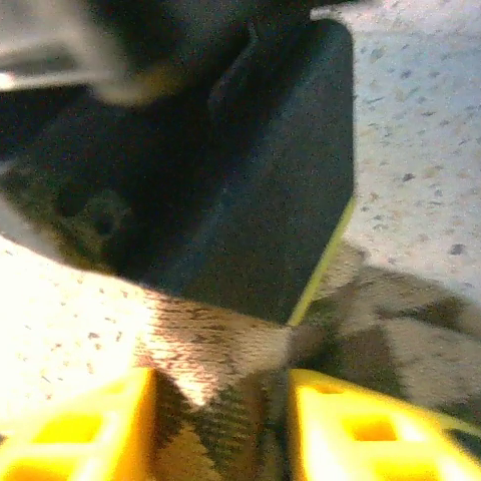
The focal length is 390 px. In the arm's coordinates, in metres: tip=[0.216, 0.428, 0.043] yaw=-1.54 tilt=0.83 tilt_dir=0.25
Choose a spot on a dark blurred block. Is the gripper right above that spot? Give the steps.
Dark blurred block: at (246, 180)
Where the gripper would land: (222, 390)
Gap right in the image ≈ 0.015 m
Gap up in the image ≈ 0.029 m
Image right, in the arm's axes = (cos(yaw), sin(yaw)) = (cos(-1.54), sin(-1.54)) = (0.031, -1.000)
Image up, in the arm's axes = (-sin(yaw), cos(yaw)) = (1.000, 0.031)
Move = gap right × image right + gap up × image up = 0.015 × (0.031, -1.000) + 0.029 × (1.000, 0.031) = (0.029, -0.014) m
New position = tip + move = (0.216, 0.428) + (0.029, -0.014) = (0.245, 0.414) m
Distance to move = √(0.029² + (-0.014)²) = 0.032 m
Lined up (within 0.02 m)? 0.032 ≥ 0.02, so no
